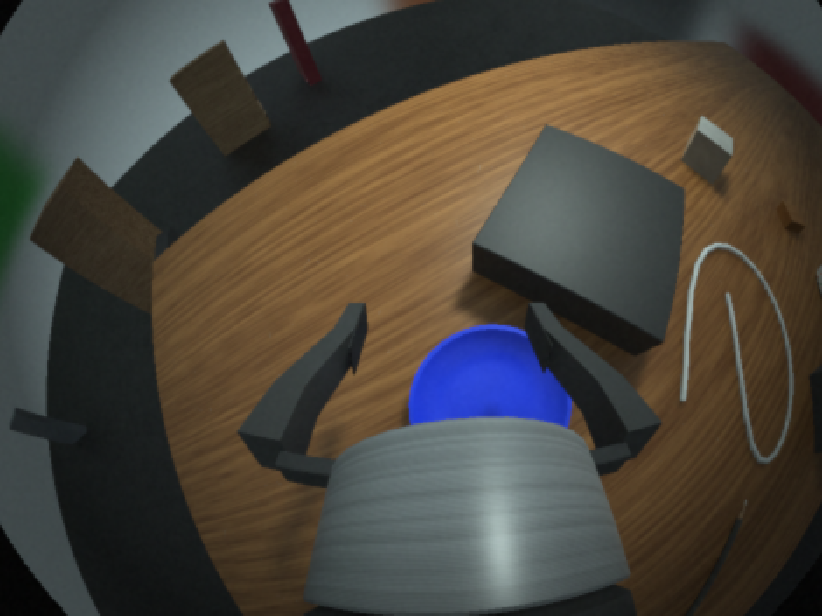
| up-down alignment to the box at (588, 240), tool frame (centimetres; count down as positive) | -3 |
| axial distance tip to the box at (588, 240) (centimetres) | 5 |
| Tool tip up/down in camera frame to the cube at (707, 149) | up |
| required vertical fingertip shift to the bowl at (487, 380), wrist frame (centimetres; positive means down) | 6 |
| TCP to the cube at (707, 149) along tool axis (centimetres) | 14 |
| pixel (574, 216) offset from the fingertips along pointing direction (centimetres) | 7 |
